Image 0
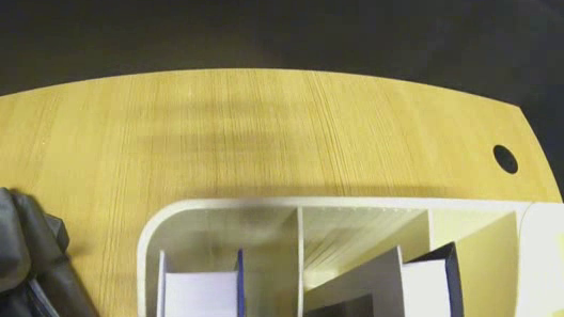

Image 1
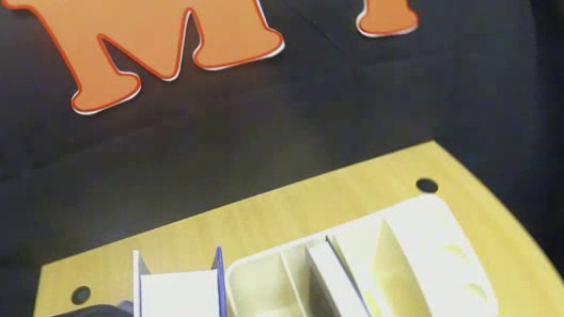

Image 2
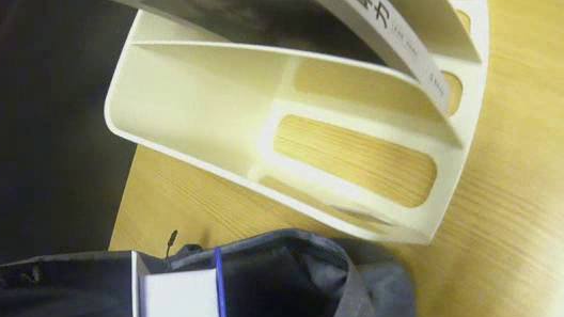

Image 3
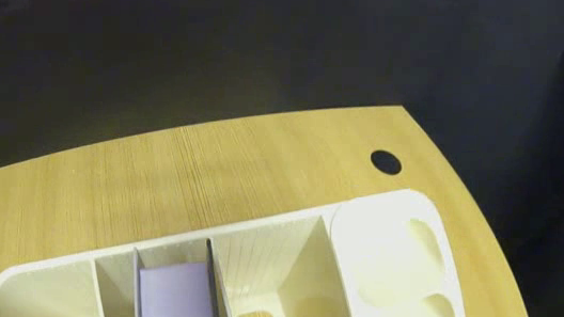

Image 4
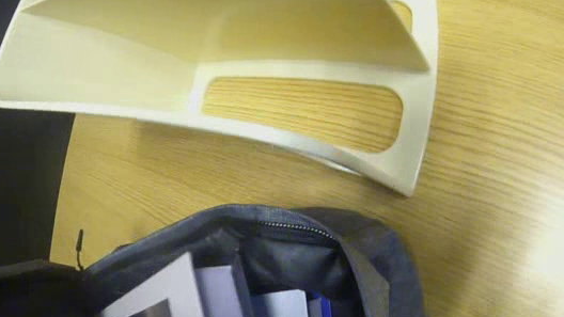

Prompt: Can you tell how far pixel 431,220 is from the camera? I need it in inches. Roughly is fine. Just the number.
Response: 8

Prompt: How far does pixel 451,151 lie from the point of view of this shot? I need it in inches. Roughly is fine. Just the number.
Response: 8

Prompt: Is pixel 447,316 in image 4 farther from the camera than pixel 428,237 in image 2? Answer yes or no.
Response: no

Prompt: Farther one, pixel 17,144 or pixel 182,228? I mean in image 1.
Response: pixel 182,228

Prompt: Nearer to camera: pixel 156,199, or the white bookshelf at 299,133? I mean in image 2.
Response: white bookshelf at 299,133

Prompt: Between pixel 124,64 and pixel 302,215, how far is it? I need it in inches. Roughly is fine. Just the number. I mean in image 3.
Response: 13

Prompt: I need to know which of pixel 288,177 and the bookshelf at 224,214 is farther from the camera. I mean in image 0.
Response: pixel 288,177

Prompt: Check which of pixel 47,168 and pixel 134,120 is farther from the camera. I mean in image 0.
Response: pixel 134,120

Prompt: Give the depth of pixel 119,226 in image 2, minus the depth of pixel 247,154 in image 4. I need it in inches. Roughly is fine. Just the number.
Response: 14

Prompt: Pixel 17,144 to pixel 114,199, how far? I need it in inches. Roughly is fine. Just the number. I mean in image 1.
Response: 10

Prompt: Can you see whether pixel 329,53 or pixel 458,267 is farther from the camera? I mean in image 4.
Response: pixel 329,53

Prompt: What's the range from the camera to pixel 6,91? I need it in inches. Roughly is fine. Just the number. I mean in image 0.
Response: 18

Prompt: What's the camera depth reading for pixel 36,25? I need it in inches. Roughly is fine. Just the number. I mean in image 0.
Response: 14

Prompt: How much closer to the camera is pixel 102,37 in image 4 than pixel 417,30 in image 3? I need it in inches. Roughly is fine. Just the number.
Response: 12

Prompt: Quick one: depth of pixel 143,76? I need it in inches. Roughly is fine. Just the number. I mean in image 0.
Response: 20

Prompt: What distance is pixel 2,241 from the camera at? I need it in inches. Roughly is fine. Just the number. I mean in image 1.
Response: 25

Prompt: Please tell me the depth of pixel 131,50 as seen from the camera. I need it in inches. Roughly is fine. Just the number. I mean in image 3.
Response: 16

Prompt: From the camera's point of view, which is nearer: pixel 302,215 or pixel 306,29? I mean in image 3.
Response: pixel 302,215

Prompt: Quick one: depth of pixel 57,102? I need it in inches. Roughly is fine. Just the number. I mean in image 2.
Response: 20

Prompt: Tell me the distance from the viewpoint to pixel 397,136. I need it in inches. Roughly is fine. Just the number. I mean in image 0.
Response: 19

